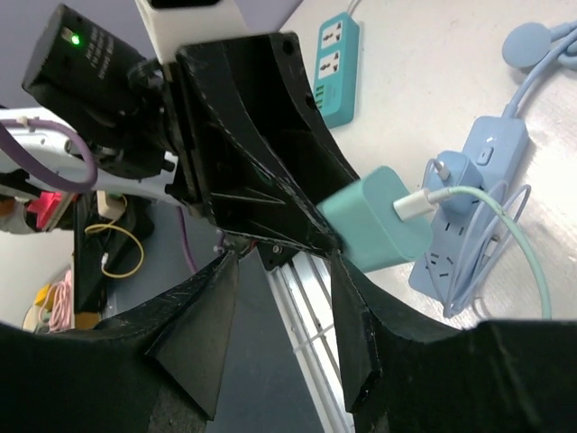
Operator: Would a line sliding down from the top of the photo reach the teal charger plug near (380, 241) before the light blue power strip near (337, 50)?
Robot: No
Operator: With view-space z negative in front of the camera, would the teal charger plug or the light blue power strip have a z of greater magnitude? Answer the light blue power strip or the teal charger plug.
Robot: The light blue power strip
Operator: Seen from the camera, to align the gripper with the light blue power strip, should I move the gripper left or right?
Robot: Right
